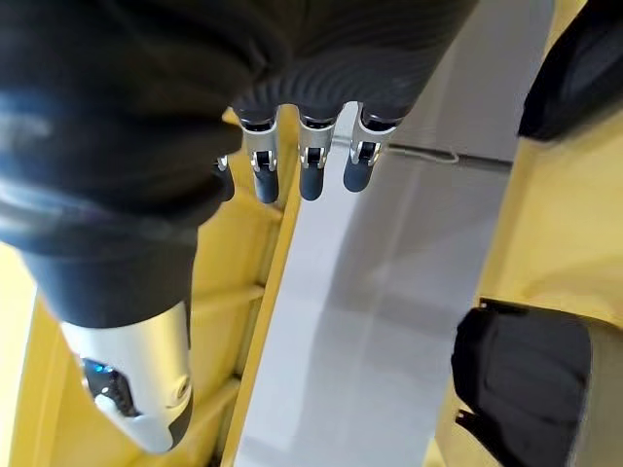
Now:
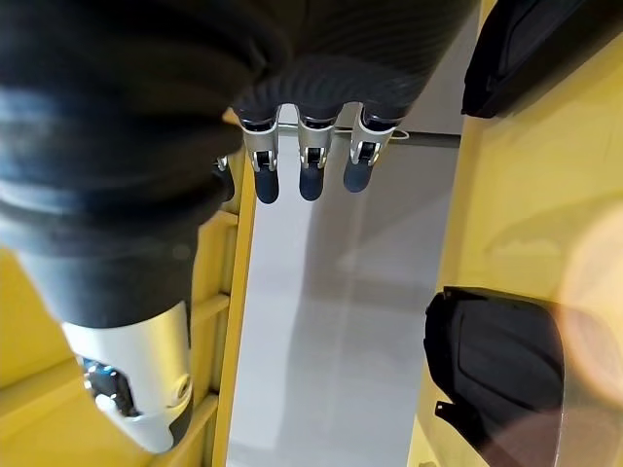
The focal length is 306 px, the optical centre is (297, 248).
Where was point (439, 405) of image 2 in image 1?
[460, 413]
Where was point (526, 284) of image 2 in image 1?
[565, 304]
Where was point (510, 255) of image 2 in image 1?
[552, 276]
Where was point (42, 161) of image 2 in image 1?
on the gripper
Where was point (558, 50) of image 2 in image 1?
[618, 80]
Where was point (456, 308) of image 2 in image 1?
[489, 325]
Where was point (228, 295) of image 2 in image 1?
[263, 286]
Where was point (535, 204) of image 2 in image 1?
[583, 227]
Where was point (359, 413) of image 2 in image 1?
[372, 429]
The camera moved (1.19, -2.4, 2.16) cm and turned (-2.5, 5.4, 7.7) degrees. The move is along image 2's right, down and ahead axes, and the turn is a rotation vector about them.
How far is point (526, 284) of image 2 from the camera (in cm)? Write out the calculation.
Same point in image 1: (565, 304)
Lens distortion: small
Without the rotation = (565, 304) rotated by (2.5, -5.4, -7.7) degrees = (521, 255)
Shift in y = 255 − 284 = -29 px
Pixels from centre = 255 − 248 = 7 px
Depth = (focal length × move down − pixels from centre × move ahead) ÷ shift = (306 × (-2.4) − 7 × 2.16) ÷ (-29) = (-734.4 − 15.12) ÷ (-29) = -749.52 ÷ (-29) = 25.8 cm
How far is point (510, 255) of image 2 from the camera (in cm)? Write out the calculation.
Same point in image 1: (552, 276)
Lens distortion: small
Without the rotation = (552, 276) rotated by (2.5, -5.4, -7.7) degrees = (507, 231)
Shift in y = 231 − 255 = -24 px
Pixels from centre = 231 − 248 = -17 px
Depth = (focal length × move down − pixels from centre × move ahead) ÷ shift = (306 × (-2.4) − (-17) × 2.16) ÷ (-24) = (-734.4 − (-36.72)) ÷ (-24) = -697.68 ÷ (-24) = 29.1 cm
